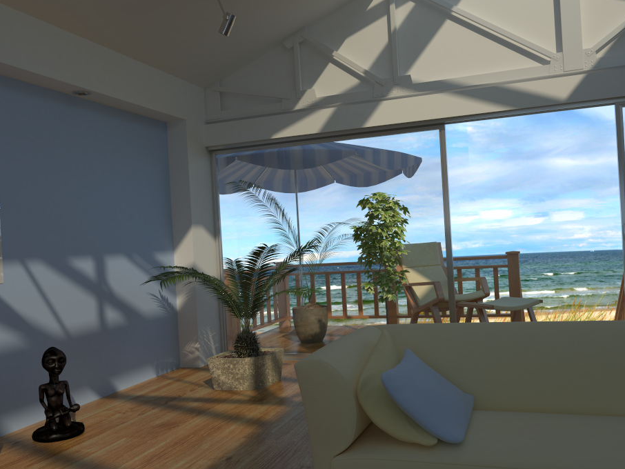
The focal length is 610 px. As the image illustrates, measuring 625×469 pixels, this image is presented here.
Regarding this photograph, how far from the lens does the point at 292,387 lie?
447cm

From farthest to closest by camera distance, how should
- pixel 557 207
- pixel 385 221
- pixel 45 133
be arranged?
1. pixel 557 207
2. pixel 385 221
3. pixel 45 133

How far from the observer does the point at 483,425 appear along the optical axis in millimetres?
2189

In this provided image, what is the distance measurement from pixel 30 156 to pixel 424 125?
3.01 metres

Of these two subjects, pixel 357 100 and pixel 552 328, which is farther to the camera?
pixel 357 100

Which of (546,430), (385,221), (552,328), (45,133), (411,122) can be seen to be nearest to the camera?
(546,430)

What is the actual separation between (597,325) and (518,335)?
12.4 inches

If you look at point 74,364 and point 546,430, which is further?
point 74,364

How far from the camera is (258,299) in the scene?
15.0ft

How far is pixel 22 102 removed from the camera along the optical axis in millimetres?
3974

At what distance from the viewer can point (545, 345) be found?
2490 millimetres

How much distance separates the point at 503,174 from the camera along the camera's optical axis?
11126 millimetres

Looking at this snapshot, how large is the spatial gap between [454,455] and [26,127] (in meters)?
3.39

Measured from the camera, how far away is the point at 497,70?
490 cm

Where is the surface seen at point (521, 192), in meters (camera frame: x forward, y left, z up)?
(11.05, -3.78, 0.76)

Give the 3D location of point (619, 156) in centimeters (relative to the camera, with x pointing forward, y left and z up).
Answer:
(455, -230, 59)

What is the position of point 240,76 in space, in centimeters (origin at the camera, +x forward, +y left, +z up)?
(570, 67, 146)

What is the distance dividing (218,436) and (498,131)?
9178mm

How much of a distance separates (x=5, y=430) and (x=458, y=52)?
4257 mm

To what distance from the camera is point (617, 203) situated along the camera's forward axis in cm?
1047

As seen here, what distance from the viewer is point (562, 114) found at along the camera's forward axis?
10.8 metres

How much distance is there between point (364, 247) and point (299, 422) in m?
1.55
